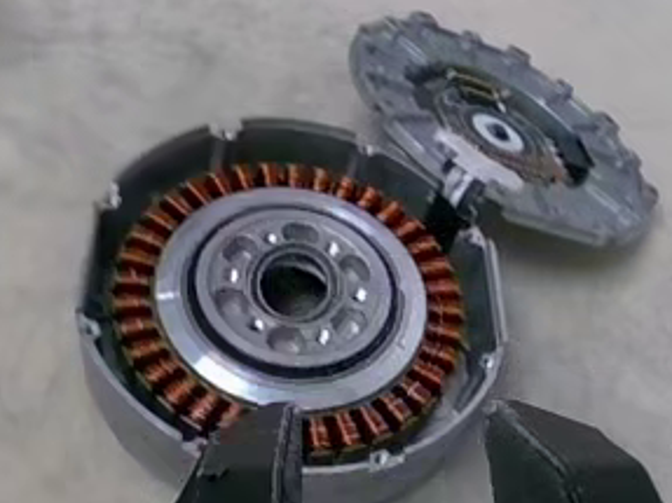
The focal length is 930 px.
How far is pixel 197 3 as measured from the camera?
282 millimetres

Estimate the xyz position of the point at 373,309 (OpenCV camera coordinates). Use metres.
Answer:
(0.008, 0.013, 0.196)

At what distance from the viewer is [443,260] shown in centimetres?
21.1

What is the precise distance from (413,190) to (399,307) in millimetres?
34

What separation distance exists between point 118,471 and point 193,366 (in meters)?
0.030

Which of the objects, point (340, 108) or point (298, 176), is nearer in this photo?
point (298, 176)

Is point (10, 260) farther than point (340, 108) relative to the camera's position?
No

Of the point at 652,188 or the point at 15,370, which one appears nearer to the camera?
the point at 15,370

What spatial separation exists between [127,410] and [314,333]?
42 mm

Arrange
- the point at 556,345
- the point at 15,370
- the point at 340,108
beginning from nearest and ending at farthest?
the point at 15,370
the point at 556,345
the point at 340,108

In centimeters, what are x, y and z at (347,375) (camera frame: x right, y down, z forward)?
(0.2, 2.6, 18.7)

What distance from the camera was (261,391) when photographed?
0.590 ft

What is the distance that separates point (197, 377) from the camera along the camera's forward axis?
0.181 meters

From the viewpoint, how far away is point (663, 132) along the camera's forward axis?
287 mm

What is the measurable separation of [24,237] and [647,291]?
0.523 ft

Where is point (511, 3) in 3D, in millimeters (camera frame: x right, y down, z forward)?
(57, -80, 312)

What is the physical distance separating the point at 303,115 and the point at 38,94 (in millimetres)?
72

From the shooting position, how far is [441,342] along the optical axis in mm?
200

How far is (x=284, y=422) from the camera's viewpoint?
9.5 centimetres

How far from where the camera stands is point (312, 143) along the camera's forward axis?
22.3cm

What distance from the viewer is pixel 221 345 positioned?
185mm

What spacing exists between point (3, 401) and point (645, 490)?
0.151m

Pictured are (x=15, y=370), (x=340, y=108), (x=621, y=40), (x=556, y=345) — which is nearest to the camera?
(x=15, y=370)
